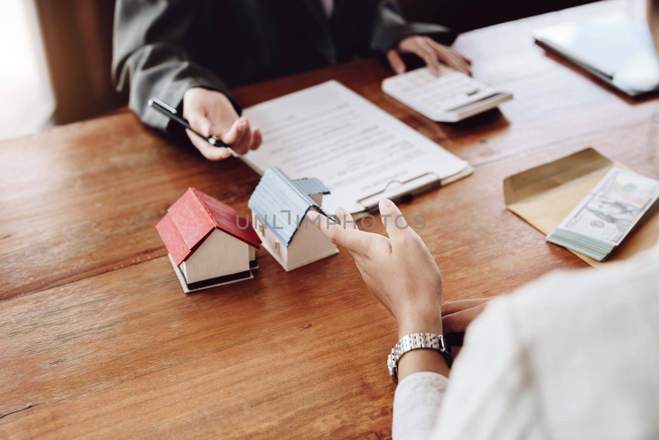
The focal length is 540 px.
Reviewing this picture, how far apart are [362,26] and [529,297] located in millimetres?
1543

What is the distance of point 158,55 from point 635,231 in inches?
44.3

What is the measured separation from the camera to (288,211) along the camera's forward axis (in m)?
0.86

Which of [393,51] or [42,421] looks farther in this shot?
[393,51]

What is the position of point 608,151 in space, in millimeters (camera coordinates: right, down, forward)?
(611, -150, 1183)

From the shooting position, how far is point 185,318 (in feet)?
2.73

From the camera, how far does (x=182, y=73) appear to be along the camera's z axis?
1.27m

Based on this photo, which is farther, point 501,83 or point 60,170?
point 501,83

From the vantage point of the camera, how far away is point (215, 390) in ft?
2.36

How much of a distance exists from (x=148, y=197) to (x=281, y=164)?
0.28 metres

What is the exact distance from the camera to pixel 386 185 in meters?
1.07

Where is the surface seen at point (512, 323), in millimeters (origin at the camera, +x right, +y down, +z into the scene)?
(137, 78, 405)

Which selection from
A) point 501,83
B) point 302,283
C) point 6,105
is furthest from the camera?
point 6,105

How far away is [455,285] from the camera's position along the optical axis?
2.87 feet

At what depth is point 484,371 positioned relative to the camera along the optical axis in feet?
1.38

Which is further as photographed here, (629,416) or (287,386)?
(287,386)

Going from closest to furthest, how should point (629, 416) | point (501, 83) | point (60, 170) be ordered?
point (629, 416) → point (60, 170) → point (501, 83)

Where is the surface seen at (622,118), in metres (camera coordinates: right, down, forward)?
(0.70, -0.24, 1.30)

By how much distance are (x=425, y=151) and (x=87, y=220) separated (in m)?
0.70

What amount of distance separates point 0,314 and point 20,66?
2256 millimetres

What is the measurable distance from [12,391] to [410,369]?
53cm

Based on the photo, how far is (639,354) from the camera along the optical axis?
395mm

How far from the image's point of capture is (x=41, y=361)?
0.76 metres
